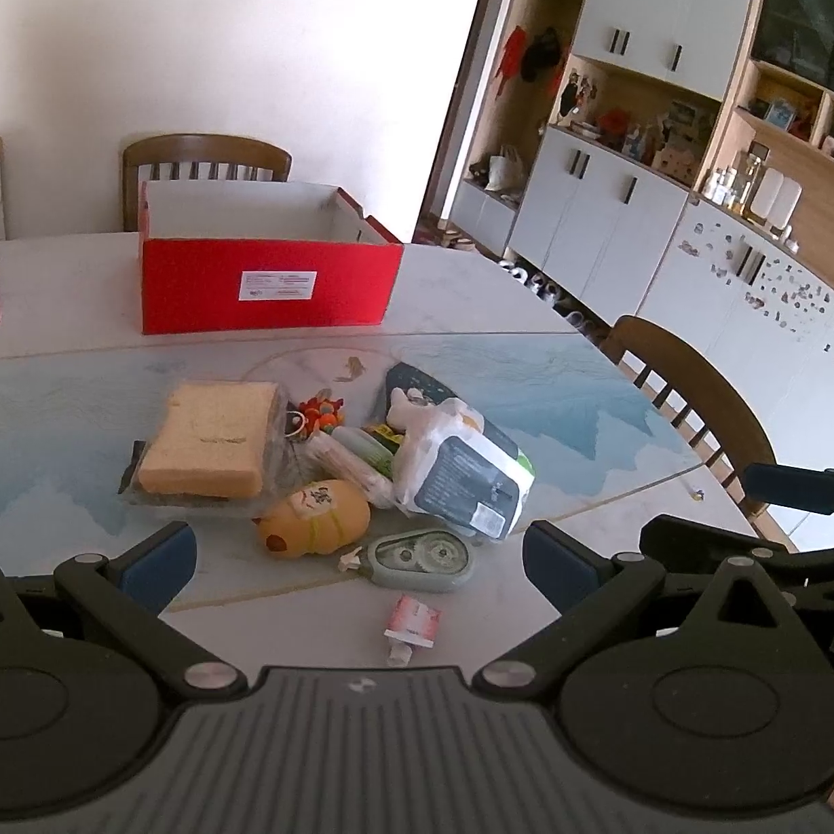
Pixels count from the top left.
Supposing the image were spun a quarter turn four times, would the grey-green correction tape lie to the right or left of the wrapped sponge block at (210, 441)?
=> right
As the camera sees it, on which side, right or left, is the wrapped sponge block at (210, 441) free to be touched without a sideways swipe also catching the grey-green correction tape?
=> left
